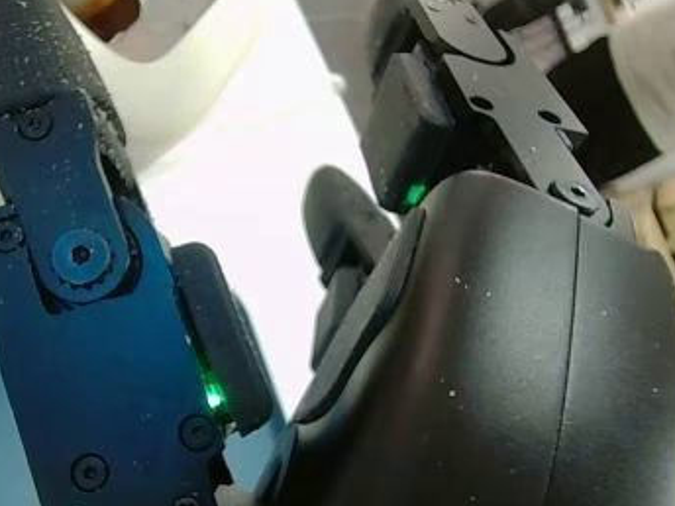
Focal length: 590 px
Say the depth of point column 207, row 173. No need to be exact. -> Approx. 407 millimeters
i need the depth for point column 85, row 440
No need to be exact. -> Approx. 62 millimeters
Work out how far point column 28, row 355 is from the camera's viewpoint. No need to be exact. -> Approx. 63 millimeters
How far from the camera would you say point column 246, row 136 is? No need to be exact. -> Approx. 459 millimeters
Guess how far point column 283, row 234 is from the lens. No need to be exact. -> Approx. 449 millimeters
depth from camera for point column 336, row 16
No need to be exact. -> Approx. 2324 millimeters
